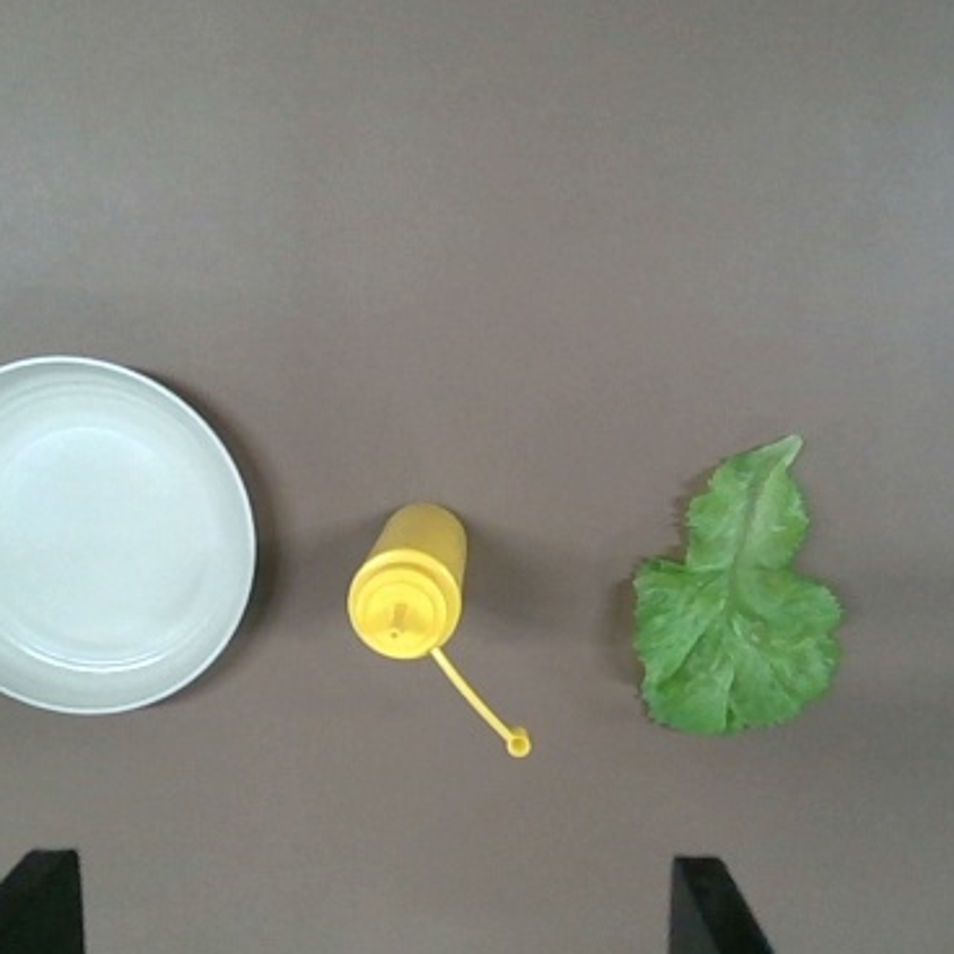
can u tell if the plate at (73, 504) is left or right of gripper Answer: left
Is the leaf left or right of the gripper, and by how much? Answer in inches. Roughly is fine. Answer: right by 7 inches
The yellow squeeze bottle: nearer than 5 inches to the end effector's fingertips? Reply YES or NO. Answer: NO
